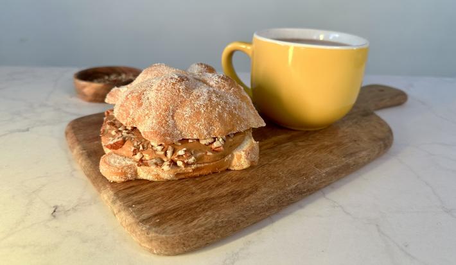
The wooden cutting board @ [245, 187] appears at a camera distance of thirty-five centimetres.
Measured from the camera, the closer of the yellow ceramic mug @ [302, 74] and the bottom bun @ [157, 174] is the bottom bun.
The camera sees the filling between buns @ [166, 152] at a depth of thirty-five centimetres.
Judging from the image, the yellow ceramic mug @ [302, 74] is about twelve centimetres long.
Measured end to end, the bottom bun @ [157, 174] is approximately twelve centimetres.
